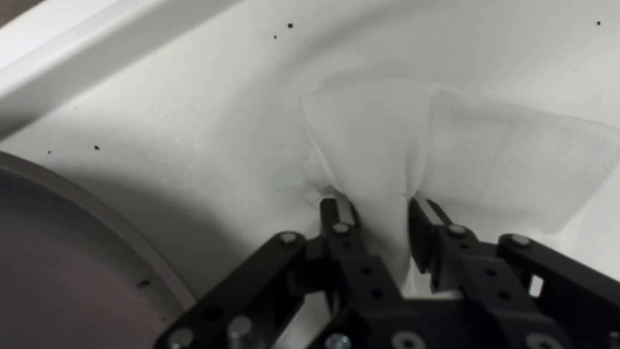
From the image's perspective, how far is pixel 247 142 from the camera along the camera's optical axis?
197mm

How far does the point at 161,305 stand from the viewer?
0.184m

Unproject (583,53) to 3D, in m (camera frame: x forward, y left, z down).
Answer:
(0.194, -0.149, -0.067)

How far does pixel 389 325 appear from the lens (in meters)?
0.077

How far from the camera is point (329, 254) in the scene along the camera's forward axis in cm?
11.9

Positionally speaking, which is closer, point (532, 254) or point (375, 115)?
point (532, 254)

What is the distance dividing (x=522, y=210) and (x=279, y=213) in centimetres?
12.5

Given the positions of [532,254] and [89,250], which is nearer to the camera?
[532,254]

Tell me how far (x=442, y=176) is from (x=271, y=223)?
0.304 ft

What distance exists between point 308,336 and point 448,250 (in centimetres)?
10.0

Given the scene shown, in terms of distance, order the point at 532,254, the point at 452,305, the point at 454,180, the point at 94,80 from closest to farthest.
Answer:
1. the point at 452,305
2. the point at 532,254
3. the point at 454,180
4. the point at 94,80

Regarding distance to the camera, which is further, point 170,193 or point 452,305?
point 170,193

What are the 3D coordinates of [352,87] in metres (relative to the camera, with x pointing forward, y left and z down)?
(0.191, -0.022, -0.047)

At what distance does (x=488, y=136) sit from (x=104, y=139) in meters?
0.207

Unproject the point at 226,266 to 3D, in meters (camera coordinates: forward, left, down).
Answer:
(0.193, 0.045, 0.049)

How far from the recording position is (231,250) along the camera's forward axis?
0.193 meters

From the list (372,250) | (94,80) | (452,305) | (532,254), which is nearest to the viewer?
(452,305)

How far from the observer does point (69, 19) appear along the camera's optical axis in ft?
0.691

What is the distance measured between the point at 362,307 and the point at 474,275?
0.036m

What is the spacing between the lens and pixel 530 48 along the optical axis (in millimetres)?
196

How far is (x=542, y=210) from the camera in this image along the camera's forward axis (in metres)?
0.181

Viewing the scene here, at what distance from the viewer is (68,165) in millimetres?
201
